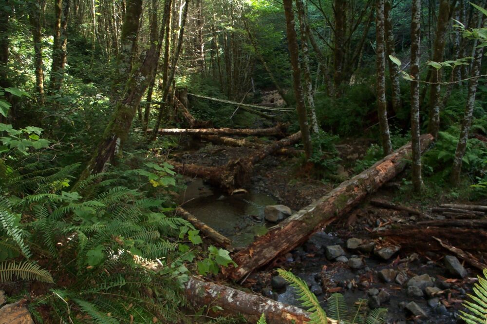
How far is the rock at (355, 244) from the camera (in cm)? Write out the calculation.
Endpoints: (345, 243), (363, 243)
True span ~ 34.6 cm
Apparent span = 363 - 345 = 18 px
Focal length ~ 310 px
Distance = focal length * true span / apparent span = 310 * 34.6 / 18 = 595.9 cm
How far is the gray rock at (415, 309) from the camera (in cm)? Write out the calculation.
Endpoints: (408, 302), (425, 316)
True span ~ 29.5 cm
Apparent span = sqrt((425 - 408)**2 + (316 - 302)**2) = 22 px
Distance = focal length * true span / apparent span = 310 * 29.5 / 22 = 415.7 cm
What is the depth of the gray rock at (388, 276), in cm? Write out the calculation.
Endpoints: (378, 273), (397, 273)
True span ~ 30.5 cm
Apparent span = 397 - 378 = 19 px
Distance = focal length * true span / apparent span = 310 * 30.5 / 19 = 497.6 cm
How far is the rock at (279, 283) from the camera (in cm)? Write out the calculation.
Endpoints: (270, 283), (286, 283)
True span ~ 24.8 cm
Apparent span = 286 - 270 = 16 px
Distance = focal length * true span / apparent span = 310 * 24.8 / 16 = 480.5 cm
